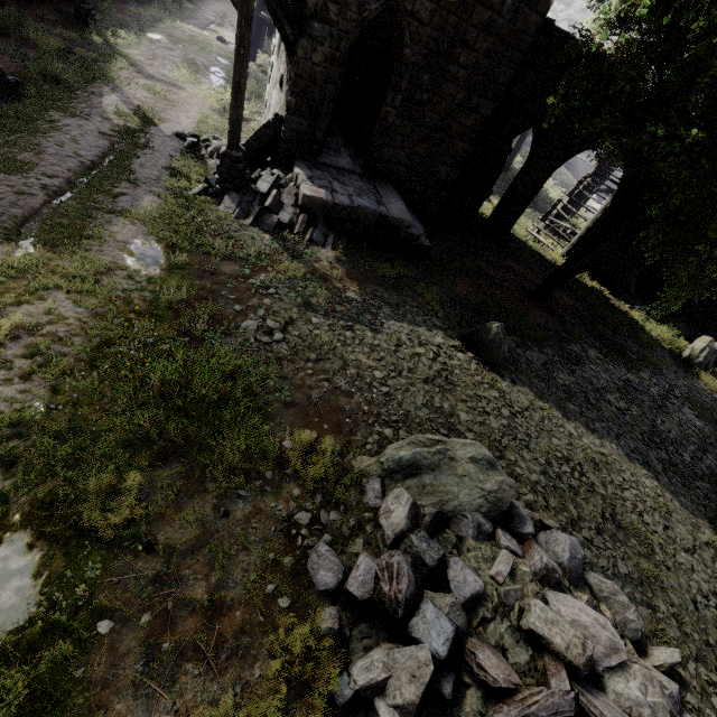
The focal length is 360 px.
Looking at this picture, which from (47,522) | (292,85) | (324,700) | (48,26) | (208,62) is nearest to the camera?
(324,700)

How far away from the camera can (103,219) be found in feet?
23.1

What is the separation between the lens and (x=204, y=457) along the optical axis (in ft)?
14.6

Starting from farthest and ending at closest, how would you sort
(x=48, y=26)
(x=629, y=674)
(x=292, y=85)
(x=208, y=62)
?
1. (x=208, y=62)
2. (x=48, y=26)
3. (x=292, y=85)
4. (x=629, y=674)

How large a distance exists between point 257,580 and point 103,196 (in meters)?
8.36

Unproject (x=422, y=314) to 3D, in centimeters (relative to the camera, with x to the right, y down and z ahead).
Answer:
(166, -114, 921)

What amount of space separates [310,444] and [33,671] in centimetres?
329

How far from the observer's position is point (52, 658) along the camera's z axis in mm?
2934

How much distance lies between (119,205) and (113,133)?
4140 millimetres

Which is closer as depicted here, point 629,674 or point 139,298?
point 629,674

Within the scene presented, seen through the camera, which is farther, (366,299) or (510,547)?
(366,299)

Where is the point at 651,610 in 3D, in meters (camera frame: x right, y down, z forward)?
(4.48, 3.84, 5.48)

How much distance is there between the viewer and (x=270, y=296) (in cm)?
749

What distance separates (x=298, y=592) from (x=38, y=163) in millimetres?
9823

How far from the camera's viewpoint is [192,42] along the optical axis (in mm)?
20312

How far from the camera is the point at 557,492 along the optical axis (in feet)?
21.3

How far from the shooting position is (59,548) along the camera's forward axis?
3428mm

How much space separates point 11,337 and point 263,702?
5.25 metres

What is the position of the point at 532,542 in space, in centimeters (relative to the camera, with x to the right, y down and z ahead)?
(232, 245, 477)

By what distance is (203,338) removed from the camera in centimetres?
602

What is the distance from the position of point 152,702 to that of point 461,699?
2.78m

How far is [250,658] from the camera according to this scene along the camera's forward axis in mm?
3375

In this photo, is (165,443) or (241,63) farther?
(241,63)
